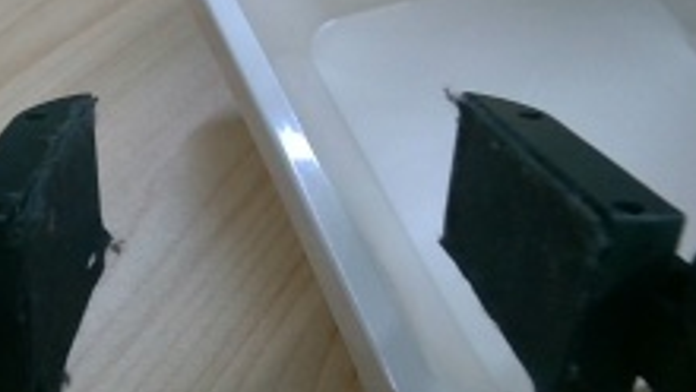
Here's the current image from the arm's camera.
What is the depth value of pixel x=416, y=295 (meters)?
About 0.176 m.

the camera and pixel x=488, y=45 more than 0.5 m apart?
No.

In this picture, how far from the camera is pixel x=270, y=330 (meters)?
About 0.166 m.

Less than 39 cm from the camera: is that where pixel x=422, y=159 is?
Yes.

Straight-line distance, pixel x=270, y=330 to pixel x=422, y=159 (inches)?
About 2.7 in.

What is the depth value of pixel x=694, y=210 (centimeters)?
About 20.9 cm.

